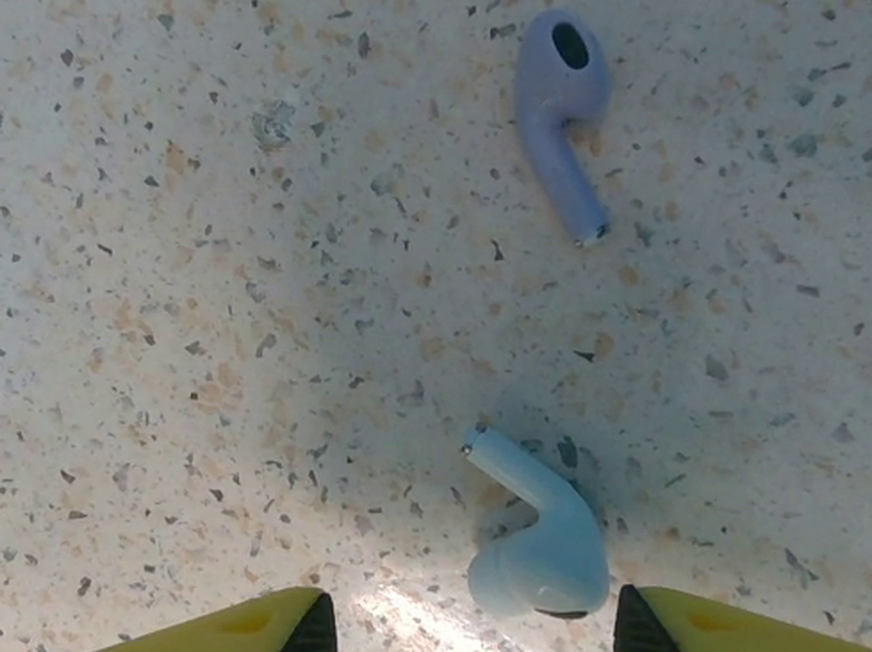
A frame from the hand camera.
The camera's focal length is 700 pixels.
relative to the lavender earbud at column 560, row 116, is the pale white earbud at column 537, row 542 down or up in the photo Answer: Down.
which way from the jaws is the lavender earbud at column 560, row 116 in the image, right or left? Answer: Right.
